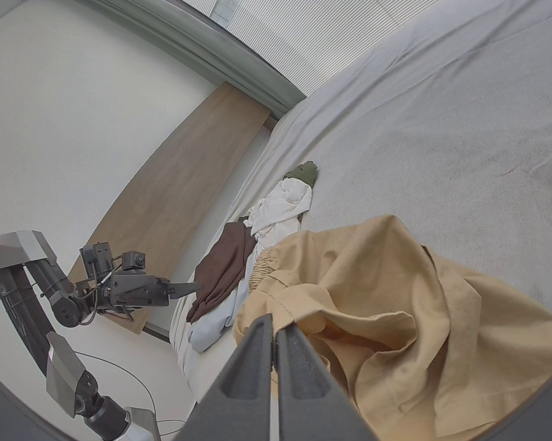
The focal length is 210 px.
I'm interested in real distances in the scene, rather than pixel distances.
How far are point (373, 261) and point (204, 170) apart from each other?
1030 millimetres

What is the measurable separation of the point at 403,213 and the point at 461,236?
3.41 inches

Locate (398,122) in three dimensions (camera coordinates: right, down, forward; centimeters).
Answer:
(23.8, -18.5, 34.7)

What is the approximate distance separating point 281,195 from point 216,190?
0.641 metres

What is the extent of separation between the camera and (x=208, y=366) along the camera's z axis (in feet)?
1.383

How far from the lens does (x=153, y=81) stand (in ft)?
3.368

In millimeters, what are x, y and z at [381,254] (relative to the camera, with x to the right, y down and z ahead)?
(90, 30, 168)

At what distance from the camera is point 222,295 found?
18.71 inches

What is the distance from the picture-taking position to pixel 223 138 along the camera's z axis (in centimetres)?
114.0

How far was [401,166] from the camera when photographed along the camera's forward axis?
295 millimetres

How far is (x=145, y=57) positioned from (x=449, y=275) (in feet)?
5.690

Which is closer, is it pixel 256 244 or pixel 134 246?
pixel 256 244

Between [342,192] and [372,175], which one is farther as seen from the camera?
[342,192]

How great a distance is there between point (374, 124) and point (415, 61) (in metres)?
0.232

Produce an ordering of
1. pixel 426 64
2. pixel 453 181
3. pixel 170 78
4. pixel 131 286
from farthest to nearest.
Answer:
pixel 170 78 → pixel 426 64 → pixel 131 286 → pixel 453 181

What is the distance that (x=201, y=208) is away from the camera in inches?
39.31

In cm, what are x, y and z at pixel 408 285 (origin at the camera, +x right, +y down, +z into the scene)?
(11.1, 5.5, 15.7)

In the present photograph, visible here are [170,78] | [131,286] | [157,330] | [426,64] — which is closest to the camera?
[131,286]

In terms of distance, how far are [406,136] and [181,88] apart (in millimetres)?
1359

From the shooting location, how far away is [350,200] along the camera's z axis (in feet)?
1.187

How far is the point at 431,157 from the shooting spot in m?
0.252

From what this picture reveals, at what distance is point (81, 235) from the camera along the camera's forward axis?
0.730 m
